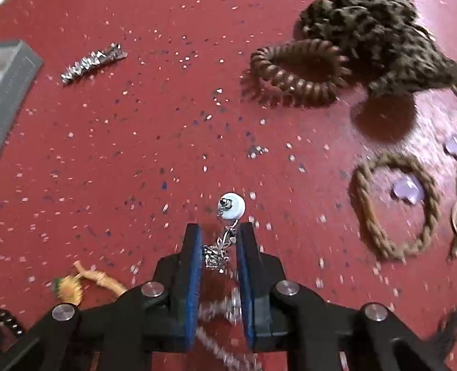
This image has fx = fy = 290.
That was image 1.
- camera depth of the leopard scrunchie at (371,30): 132 millimeters
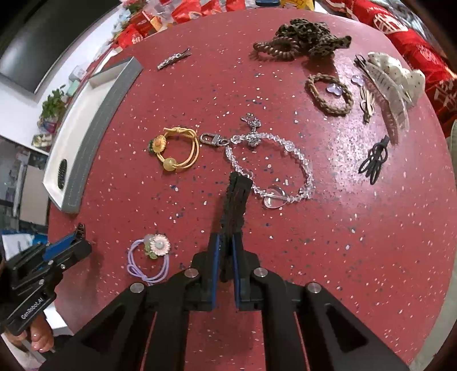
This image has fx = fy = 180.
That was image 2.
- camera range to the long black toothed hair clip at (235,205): 132 millimeters
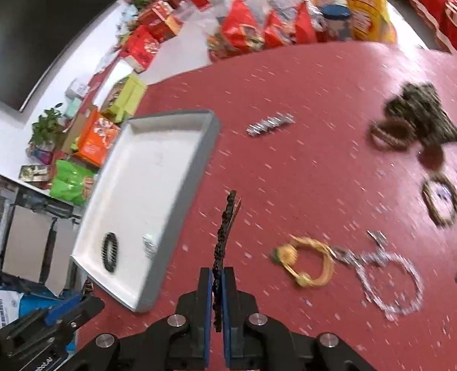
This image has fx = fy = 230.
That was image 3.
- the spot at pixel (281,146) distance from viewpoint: 288 millimeters
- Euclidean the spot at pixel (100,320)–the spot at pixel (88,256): 122 millimeters
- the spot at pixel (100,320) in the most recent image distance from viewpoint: 291 millimeters
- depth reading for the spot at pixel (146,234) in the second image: 167 millimeters
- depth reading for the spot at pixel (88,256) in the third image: 355 millimeters
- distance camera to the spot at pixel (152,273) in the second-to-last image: 157 millimeters
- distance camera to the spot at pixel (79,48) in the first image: 220 millimeters
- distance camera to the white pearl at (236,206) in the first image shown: 137 millimeters
